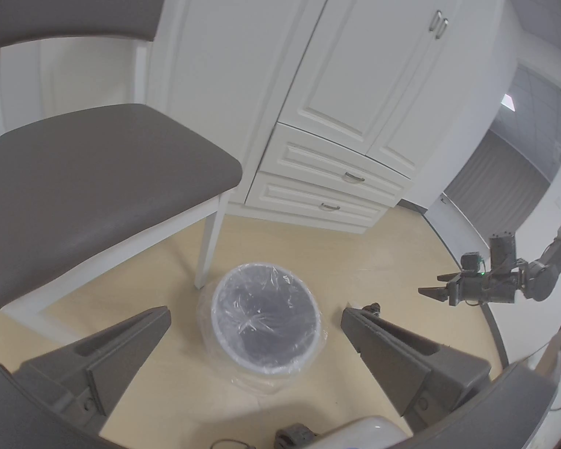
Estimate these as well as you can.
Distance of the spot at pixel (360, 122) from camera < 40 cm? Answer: no
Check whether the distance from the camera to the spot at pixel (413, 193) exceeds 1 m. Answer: yes
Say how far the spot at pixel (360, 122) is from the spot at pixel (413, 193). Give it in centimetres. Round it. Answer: About 176 cm apart.
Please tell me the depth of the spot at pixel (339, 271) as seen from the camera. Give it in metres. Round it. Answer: The depth is 0.87 m.
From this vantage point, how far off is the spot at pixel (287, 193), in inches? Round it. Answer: Looks like 31 in.
